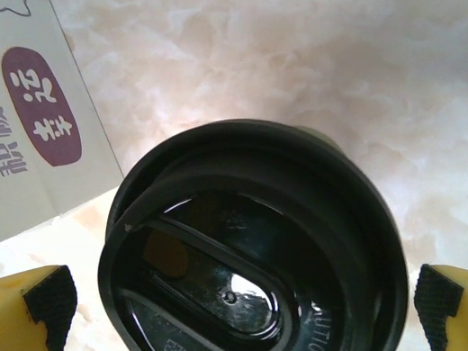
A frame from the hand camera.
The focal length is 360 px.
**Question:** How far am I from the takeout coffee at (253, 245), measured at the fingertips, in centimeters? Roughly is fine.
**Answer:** About 1 cm.

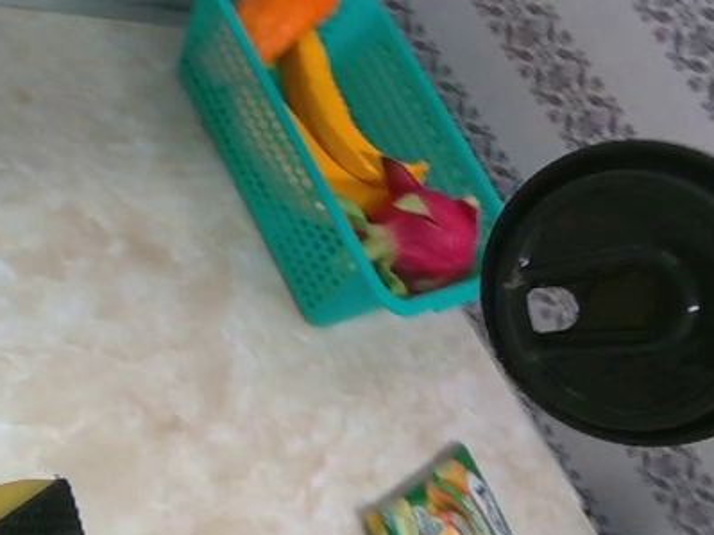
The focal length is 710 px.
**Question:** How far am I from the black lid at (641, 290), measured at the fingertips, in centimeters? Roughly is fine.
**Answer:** About 11 cm.

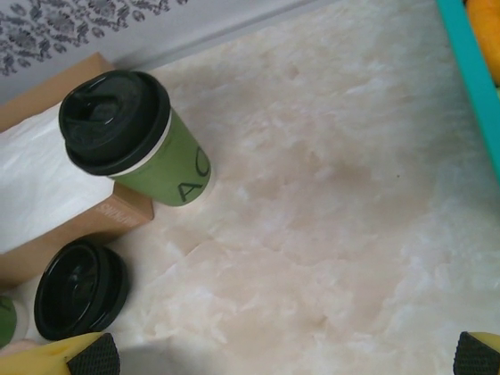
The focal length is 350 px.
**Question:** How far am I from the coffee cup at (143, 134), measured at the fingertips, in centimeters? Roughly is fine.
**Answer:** About 21 cm.

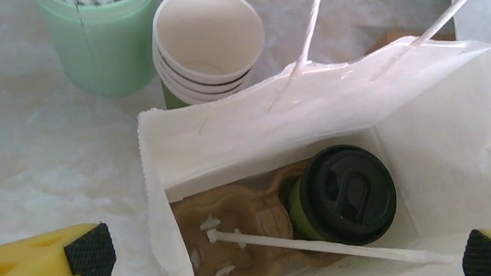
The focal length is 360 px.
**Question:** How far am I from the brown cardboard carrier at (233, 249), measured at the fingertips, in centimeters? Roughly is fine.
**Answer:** About 30 cm.

